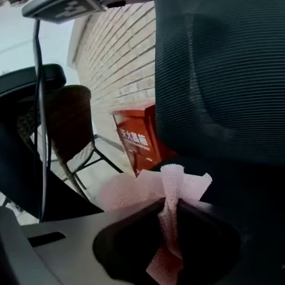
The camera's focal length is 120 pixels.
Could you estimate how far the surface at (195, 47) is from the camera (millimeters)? 101
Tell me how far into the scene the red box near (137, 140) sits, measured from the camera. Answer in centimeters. 48.8
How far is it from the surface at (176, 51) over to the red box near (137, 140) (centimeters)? 38.7
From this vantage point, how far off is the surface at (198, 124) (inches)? 5.6
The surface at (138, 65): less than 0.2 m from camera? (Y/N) N.
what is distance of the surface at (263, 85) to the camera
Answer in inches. 2.6
